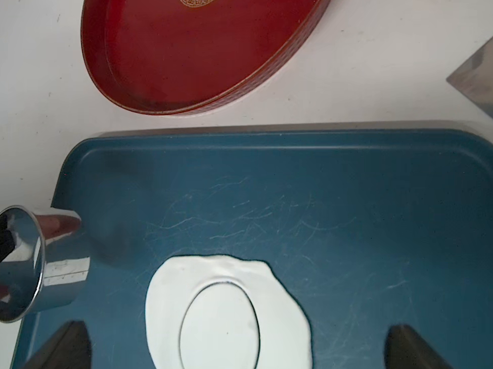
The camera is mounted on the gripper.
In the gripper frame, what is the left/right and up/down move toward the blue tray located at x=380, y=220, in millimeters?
79 millimeters to the right, 46 millimeters down.
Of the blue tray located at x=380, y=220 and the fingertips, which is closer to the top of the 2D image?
The blue tray located at x=380, y=220.
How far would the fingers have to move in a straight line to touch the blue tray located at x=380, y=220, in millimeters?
~144 millimeters.
